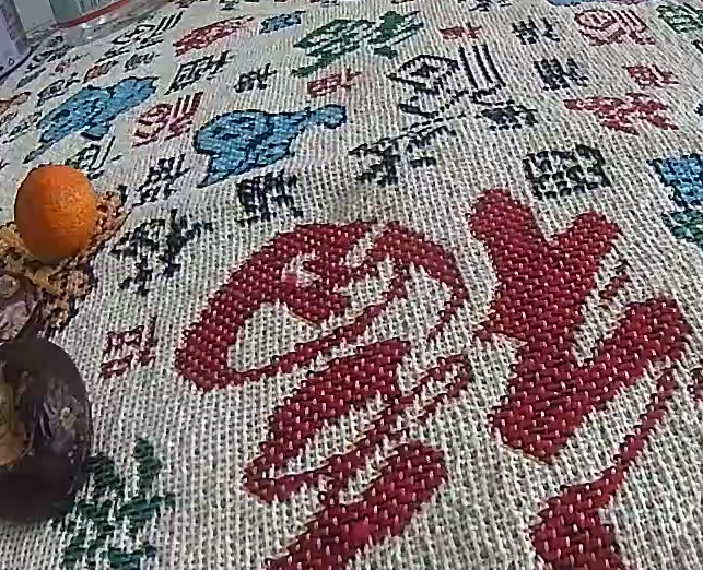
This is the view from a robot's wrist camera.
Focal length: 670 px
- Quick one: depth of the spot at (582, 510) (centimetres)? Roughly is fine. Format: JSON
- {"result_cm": 11}
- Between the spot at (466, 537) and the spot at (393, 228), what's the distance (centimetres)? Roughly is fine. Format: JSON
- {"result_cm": 9}
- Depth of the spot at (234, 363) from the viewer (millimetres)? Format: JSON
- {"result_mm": 163}
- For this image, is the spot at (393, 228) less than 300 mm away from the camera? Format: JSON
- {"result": true}
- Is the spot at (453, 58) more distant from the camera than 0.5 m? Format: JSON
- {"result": false}
